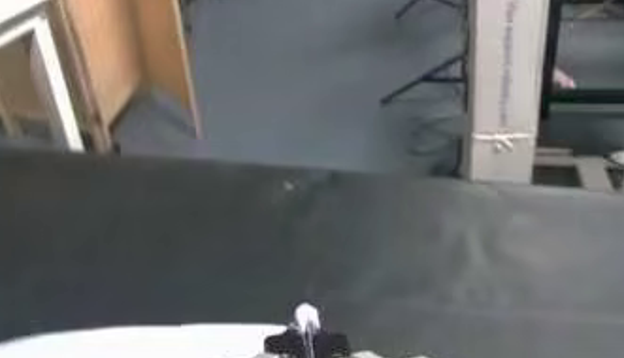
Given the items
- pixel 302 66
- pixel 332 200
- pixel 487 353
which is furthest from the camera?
pixel 302 66

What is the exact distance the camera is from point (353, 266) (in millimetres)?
395

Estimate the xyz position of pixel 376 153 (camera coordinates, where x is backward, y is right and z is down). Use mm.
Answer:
(-2135, 214, -86)

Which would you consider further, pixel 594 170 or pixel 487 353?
pixel 594 170

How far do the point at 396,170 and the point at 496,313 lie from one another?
1.686m

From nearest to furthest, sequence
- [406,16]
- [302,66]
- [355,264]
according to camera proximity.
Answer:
[355,264]
[302,66]
[406,16]

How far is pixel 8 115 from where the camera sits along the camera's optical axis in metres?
2.203

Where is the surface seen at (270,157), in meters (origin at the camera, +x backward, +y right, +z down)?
(-2.154, -0.147, -0.074)

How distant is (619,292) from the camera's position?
0.361 meters

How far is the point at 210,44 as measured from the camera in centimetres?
318.3

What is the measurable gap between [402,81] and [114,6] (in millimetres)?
1182

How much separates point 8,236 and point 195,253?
14.9 centimetres

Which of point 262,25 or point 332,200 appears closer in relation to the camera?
point 332,200

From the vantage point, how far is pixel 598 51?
2678 millimetres

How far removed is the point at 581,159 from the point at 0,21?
169.1 centimetres

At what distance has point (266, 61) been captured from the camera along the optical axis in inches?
115.00

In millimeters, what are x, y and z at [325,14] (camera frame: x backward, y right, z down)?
(-3435, 67, -903)

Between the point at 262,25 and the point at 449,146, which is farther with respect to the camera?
the point at 262,25

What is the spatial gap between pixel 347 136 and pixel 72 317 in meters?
1.919

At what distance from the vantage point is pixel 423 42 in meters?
2.967

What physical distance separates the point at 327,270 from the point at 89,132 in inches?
75.26

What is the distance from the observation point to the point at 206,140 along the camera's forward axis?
230.8 cm

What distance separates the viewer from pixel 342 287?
1.248ft
